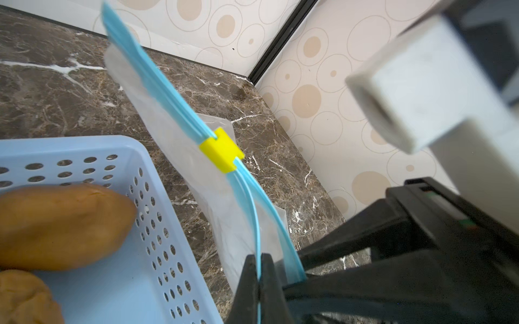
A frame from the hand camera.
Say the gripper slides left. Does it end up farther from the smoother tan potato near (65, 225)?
No
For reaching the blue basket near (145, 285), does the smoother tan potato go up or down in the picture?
Down
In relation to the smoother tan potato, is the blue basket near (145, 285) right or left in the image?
Right
